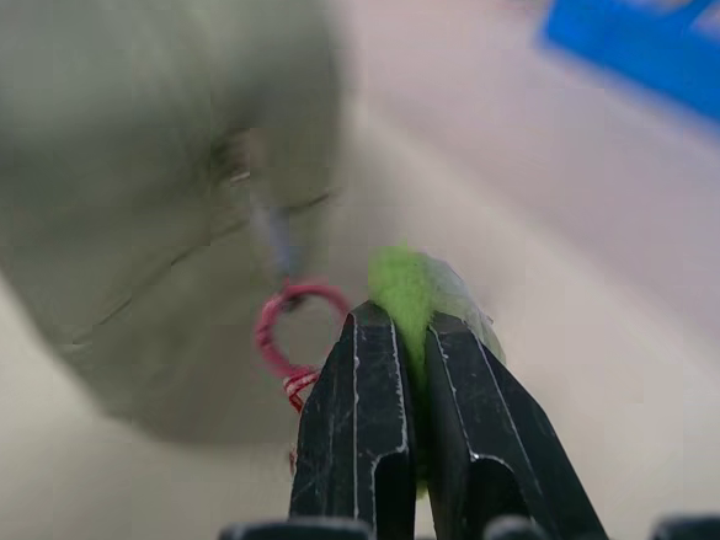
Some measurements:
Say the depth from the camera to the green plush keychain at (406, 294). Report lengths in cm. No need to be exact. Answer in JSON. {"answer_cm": 9}
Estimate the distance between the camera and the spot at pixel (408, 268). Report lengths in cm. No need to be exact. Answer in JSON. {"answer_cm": 9}
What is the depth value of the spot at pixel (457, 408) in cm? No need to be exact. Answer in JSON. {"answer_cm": 6}
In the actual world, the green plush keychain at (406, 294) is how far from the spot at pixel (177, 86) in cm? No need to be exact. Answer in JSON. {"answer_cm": 6}
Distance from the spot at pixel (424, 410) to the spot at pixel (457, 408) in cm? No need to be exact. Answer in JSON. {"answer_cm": 1}
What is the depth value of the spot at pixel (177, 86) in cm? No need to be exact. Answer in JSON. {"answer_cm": 10}
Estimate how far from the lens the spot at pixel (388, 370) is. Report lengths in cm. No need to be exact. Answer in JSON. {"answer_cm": 7}
